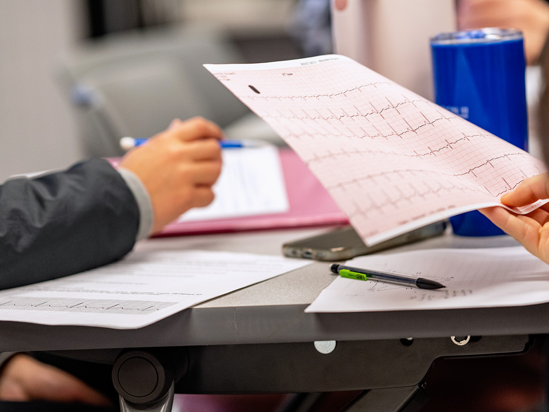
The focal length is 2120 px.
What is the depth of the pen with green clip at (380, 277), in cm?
173.8
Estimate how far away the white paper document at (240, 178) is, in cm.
207.3
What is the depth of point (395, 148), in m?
1.71
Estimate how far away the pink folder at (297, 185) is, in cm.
198.4
